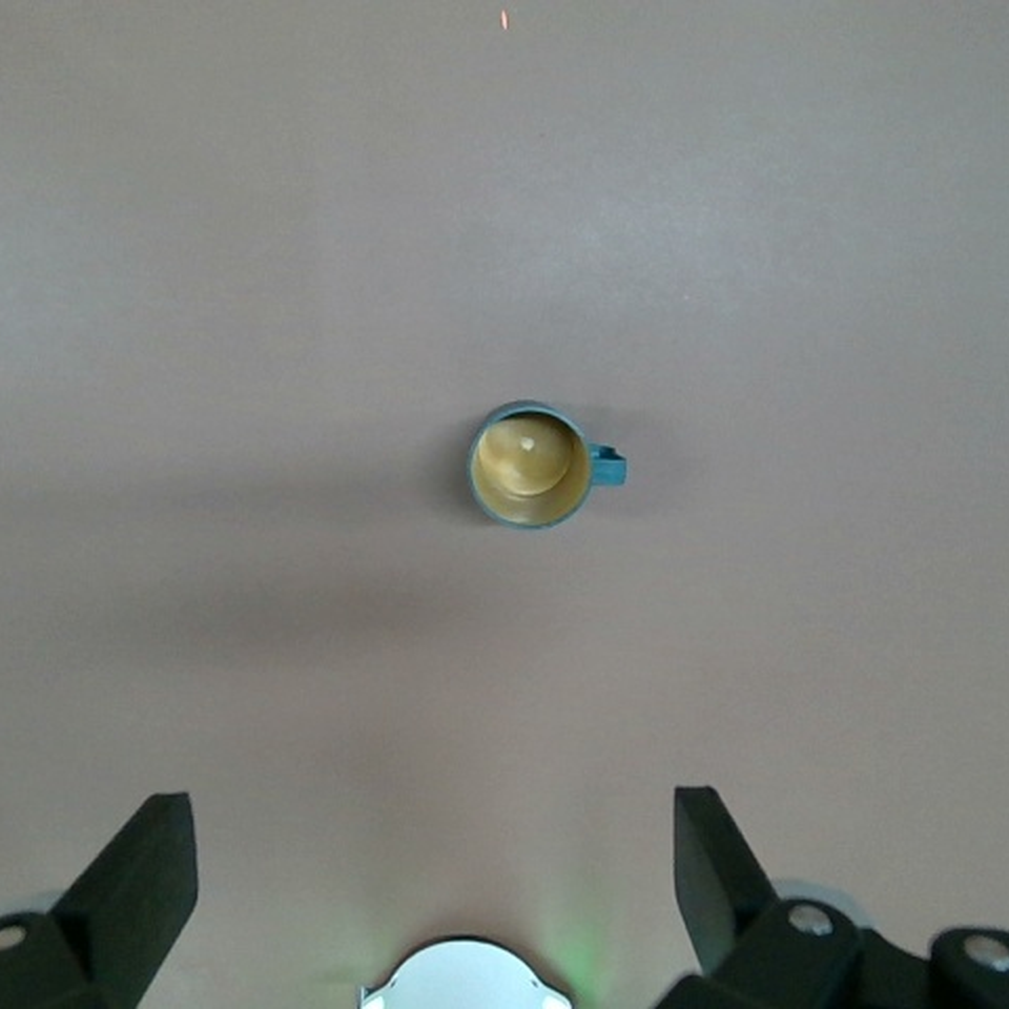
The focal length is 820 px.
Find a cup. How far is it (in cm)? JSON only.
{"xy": [537, 467], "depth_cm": 62.5}
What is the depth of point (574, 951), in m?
0.72
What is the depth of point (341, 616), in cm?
66.0
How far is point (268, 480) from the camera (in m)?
0.64
